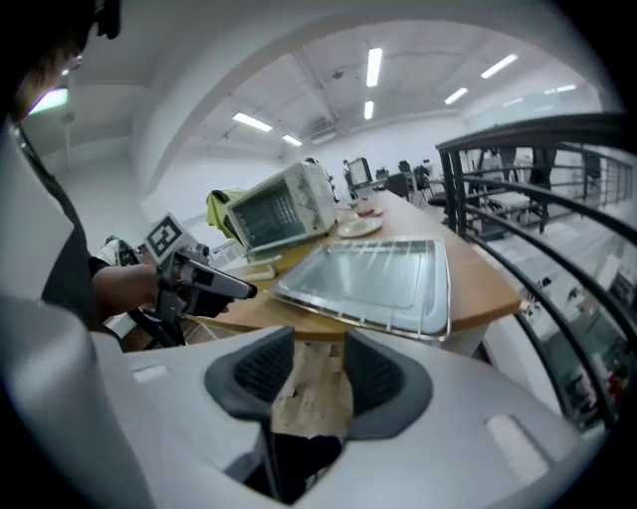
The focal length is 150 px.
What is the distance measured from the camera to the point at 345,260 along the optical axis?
0.35 metres

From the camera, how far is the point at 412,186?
245.1cm

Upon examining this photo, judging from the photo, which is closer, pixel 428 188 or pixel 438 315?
pixel 438 315

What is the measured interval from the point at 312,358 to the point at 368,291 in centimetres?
92.3

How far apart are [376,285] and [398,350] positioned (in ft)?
0.61

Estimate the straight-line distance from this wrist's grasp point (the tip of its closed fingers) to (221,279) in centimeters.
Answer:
14.5

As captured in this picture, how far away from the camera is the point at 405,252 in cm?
28.0

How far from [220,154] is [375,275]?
180.91 inches

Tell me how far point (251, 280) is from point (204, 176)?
3751 mm

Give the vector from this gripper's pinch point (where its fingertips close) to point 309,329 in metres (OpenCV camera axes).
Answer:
(-0.008, 0.055, 0.096)

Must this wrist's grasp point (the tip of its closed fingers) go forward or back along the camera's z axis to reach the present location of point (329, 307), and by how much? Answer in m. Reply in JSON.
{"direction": "forward", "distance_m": 0.106}

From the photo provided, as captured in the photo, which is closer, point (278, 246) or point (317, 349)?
point (278, 246)

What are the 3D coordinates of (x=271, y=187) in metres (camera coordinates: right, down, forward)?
(-0.182, -0.255, 0.523)

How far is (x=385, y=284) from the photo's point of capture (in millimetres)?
232

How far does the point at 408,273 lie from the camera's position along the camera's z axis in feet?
0.76

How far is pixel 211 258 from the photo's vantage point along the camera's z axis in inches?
105.88

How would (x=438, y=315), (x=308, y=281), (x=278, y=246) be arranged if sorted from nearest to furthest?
(x=438, y=315) → (x=308, y=281) → (x=278, y=246)

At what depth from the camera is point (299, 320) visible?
227 millimetres

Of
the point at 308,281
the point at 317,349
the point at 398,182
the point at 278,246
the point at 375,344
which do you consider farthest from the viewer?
the point at 398,182

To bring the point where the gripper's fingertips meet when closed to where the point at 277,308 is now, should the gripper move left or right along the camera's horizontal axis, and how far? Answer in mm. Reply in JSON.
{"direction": "left", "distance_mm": 75}

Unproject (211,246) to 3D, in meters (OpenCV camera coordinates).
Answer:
(-2.319, -0.192, 2.813)

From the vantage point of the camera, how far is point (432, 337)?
0.12 m

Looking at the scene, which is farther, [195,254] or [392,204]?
[392,204]

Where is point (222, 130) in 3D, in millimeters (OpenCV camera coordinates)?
(-2183, -2799, 2437)

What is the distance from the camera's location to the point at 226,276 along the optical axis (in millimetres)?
182

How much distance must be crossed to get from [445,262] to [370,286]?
125 millimetres

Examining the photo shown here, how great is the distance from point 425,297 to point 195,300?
323 mm
